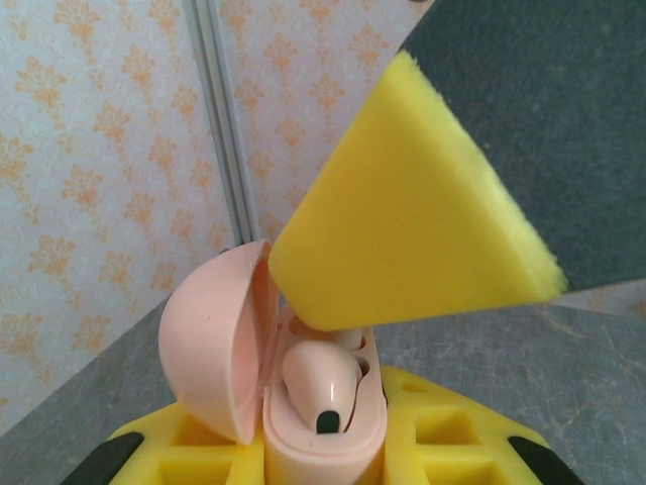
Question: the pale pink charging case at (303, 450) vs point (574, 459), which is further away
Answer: point (574, 459)

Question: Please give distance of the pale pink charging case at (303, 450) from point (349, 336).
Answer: 28 mm

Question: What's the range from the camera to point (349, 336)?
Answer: 81 mm

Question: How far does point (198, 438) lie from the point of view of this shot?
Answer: 66 mm

